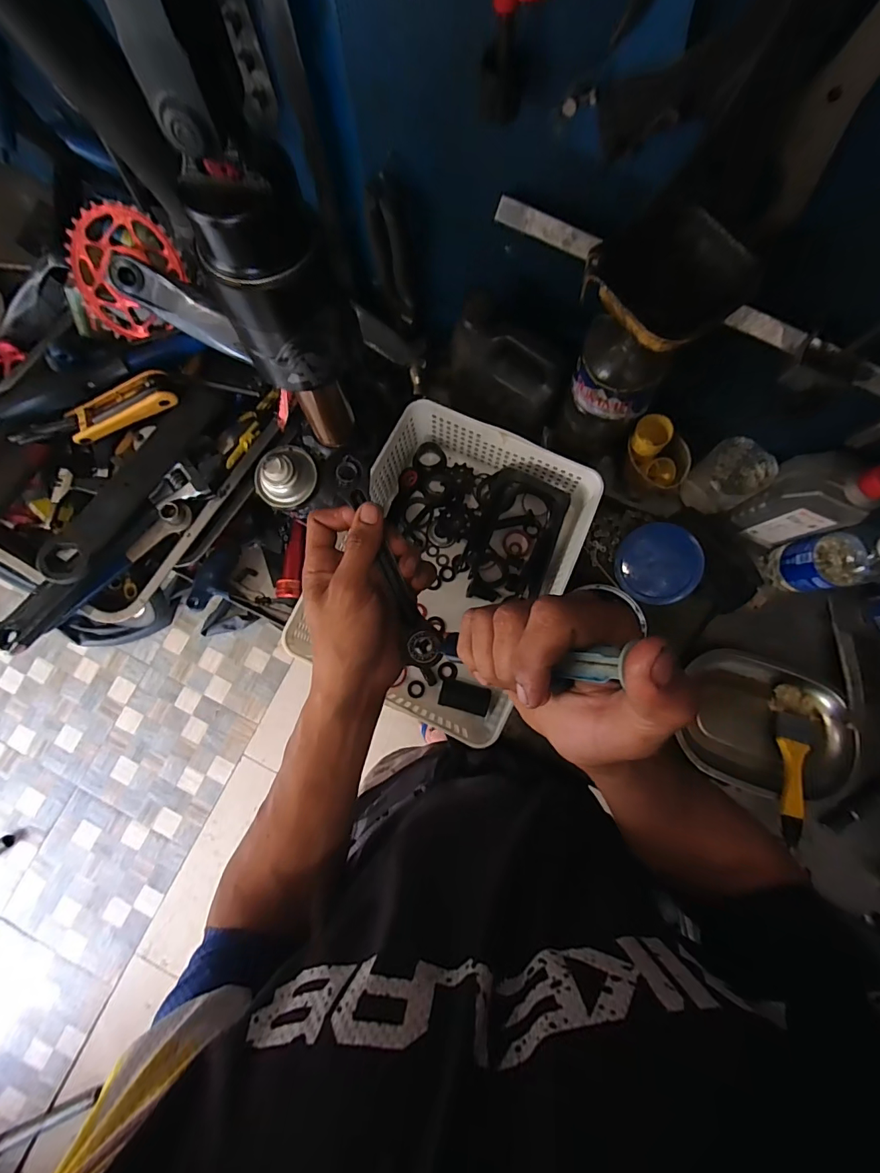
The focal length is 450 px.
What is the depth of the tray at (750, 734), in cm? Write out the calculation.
Edge pixels: (679, 735), (858, 735)
Actual size ≈ 22.0 cm
Size in pixels = 858 - 679 = 179 px
Distance = focal length · actual size / size in pixels = 450 · 22.0 / 179 = 55.3 cm
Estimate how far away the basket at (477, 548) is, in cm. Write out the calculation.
Edge pixels: (510, 433), (389, 706)
Actual size ≈ 34.3 cm
Size in pixels = √((510 - 389)² + (706 - 433)²) = 299 px
Distance = focal length · actual size / size in pixels = 450 · 34.3 / 299 = 51.6 cm
